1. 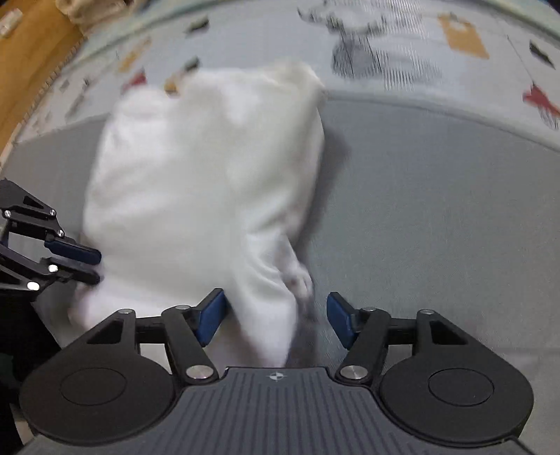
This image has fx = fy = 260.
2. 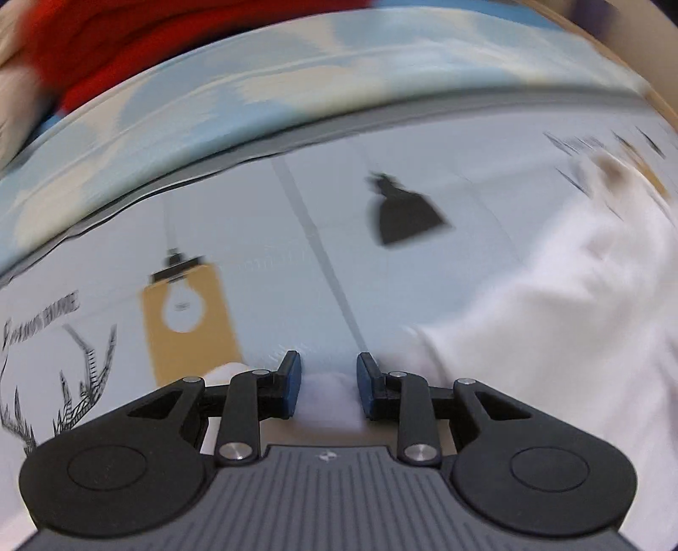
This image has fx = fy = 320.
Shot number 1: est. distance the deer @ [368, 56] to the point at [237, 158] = 0.21 m.
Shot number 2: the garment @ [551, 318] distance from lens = 0.14 m.
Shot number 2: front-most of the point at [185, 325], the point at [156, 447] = The point at [156, 447].
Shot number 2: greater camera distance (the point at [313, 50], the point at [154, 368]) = The point at [313, 50].
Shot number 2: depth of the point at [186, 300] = 0.15 m.
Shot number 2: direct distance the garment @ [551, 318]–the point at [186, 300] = 0.20 m.
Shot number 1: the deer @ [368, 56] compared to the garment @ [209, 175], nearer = The garment.
